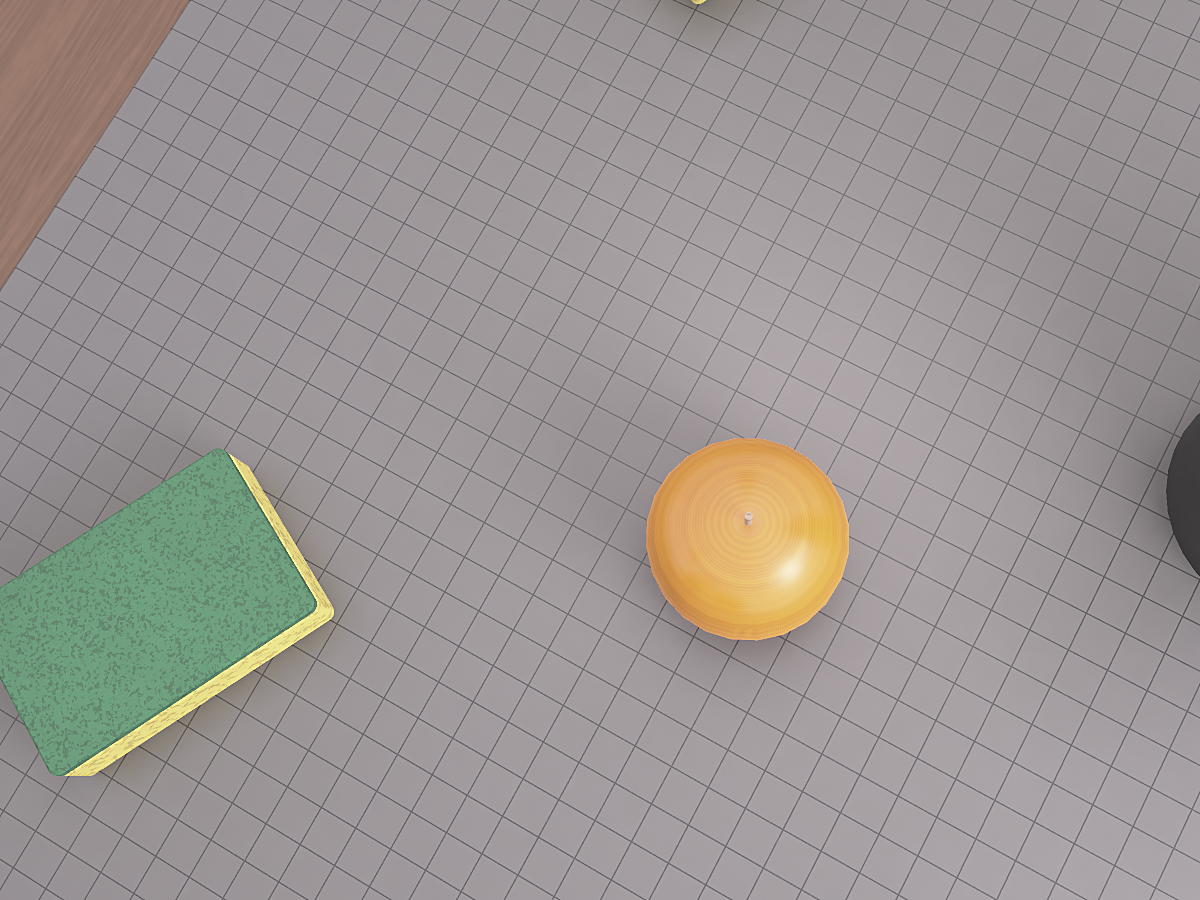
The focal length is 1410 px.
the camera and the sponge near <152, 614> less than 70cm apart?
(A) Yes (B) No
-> A
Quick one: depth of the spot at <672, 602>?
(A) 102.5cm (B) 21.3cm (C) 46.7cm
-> C
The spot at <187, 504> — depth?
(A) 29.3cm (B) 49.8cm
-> B
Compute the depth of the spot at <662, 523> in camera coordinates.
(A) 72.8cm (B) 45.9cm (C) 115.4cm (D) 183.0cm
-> B
